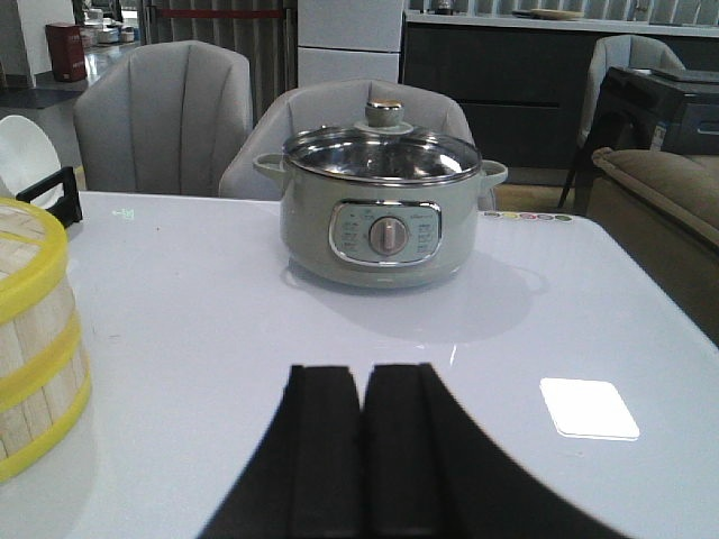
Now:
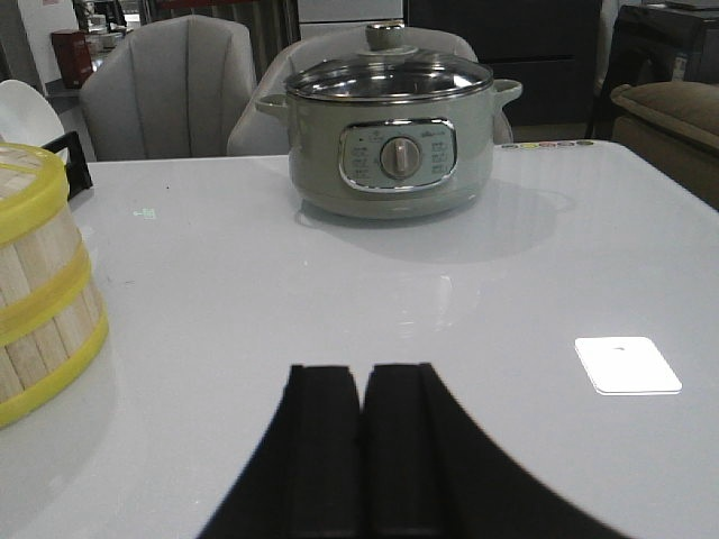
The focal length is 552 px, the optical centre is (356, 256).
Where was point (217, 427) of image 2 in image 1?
[193, 510]
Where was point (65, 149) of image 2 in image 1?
[60, 185]
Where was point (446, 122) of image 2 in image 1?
[434, 206]
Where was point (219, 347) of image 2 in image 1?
[199, 419]
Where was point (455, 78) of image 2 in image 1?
[446, 159]
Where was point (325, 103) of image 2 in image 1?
[320, 177]
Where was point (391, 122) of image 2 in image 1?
[382, 203]
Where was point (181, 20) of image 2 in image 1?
[182, 45]
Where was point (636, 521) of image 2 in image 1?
out of view
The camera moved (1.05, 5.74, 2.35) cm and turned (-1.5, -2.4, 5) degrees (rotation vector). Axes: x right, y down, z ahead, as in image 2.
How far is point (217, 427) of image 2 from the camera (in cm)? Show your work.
Match in image 1: (193, 510)
Lens distortion: small
Without the rotation = (193, 510) rotated by (1.5, 2.4, -5) degrees = (241, 502)
Shift in y = 502 - 427 = 75 px
Pixels from centre = 502 - 256 = 246 px
Depth = (focal length * move down - pixels from centre * move ahead) / shift = (552 * 5.74 - 246 * 2.35) / 75 = (3168.48 - 578.1) / 75 = 2590.38 / 75 = 34.5 cm
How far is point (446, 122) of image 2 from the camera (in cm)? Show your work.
Match in image 1: (434, 206)
Lens distortion: small
Without the rotation = (434, 206) rotated by (1.5, 2.4, -5) degrees = (453, 183)
Shift in y = 183 - 122 = 61 px
Pixels from centre = 183 - 256 = -73 px
Depth = (focal length * move down - pixels from centre * move ahead) / shift = (552 * 5.74 - (-73) * 2.35) / 61 = (3168.48 - (-171.55)) / 61 = 3340.03 / 61 = 54.8 cm
